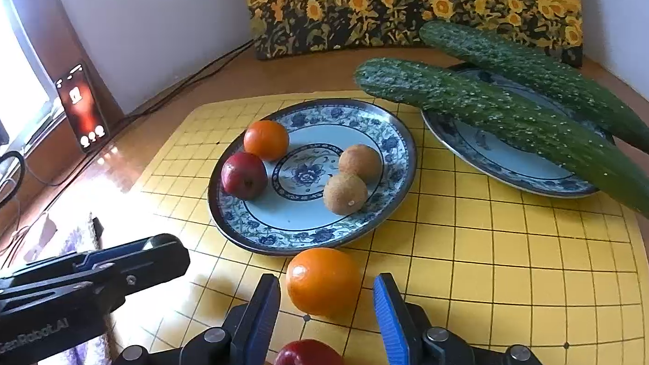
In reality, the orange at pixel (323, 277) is 0.035 m wide.
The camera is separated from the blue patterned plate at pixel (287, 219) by 0.179 m.
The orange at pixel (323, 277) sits 0.122 m from the camera.
